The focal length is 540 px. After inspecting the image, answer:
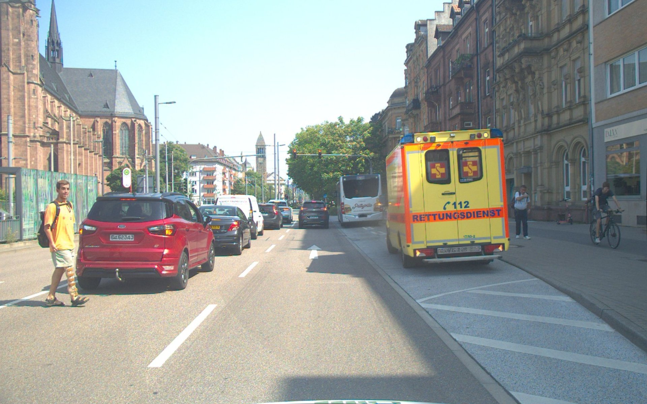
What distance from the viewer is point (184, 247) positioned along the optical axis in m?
9.21

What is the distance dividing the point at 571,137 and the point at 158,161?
1069 inches

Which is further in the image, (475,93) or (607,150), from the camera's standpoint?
(475,93)

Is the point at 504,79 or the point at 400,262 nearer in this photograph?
the point at 400,262

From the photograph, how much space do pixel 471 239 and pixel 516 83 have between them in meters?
26.1

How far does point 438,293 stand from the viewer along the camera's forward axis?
8.84 metres

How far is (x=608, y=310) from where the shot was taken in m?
6.42

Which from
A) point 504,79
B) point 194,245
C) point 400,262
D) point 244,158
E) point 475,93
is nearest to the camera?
point 194,245

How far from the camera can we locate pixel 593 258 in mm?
12442

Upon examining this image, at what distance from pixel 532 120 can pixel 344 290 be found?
26.0m

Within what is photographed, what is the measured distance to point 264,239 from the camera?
22.5m

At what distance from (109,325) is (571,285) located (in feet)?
21.5

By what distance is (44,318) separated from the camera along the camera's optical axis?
706cm

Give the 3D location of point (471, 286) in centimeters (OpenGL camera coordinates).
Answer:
(243, -143, -929)

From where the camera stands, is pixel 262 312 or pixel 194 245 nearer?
pixel 262 312

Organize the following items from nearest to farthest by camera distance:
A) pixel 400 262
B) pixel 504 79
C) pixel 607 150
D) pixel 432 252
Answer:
pixel 432 252 → pixel 400 262 → pixel 607 150 → pixel 504 79

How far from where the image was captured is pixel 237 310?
7528 mm

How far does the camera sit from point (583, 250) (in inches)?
563

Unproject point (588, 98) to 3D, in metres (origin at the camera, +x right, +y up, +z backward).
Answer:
(12.54, 4.62, -26.22)

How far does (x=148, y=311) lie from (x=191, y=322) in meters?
1.02

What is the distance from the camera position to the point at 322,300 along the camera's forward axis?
8239mm

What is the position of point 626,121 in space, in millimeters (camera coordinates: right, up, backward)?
(12592, 3108, -23007)

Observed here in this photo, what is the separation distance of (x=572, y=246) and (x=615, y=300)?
8.98 meters
